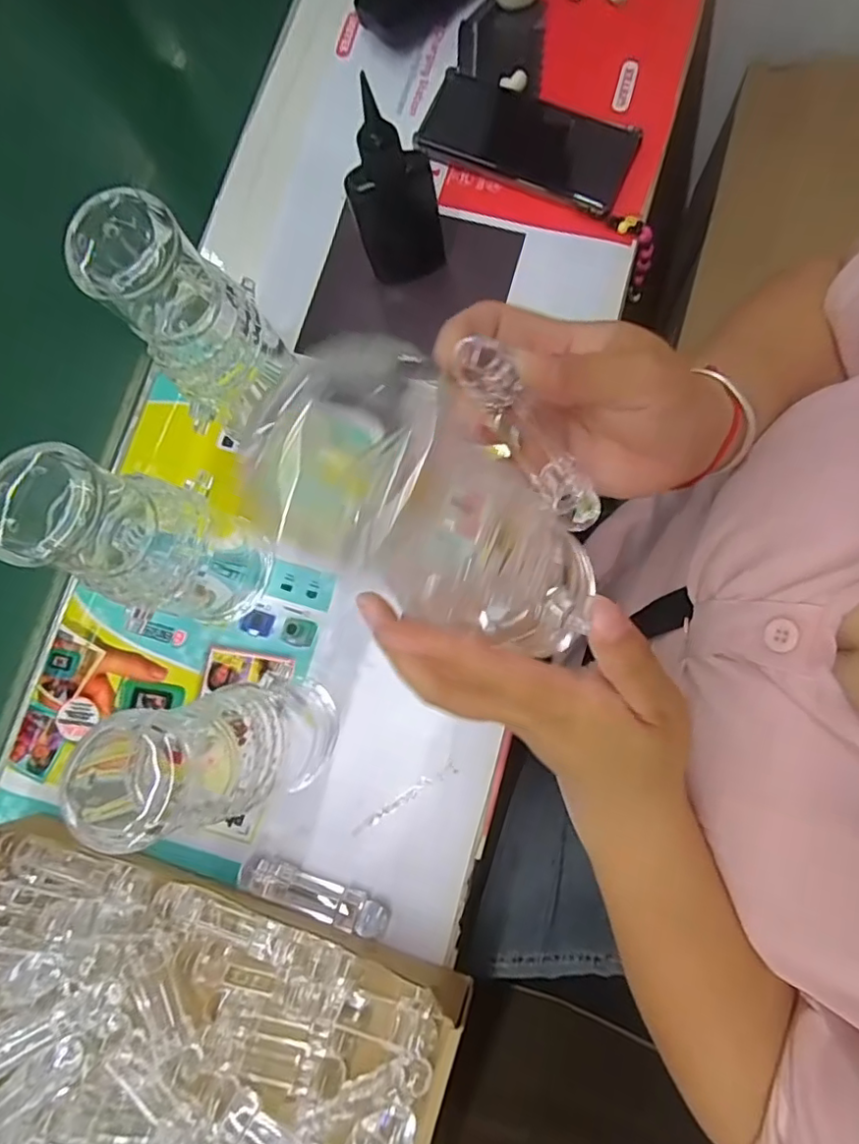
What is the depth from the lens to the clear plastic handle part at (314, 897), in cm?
36.6
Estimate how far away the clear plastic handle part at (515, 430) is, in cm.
23.3
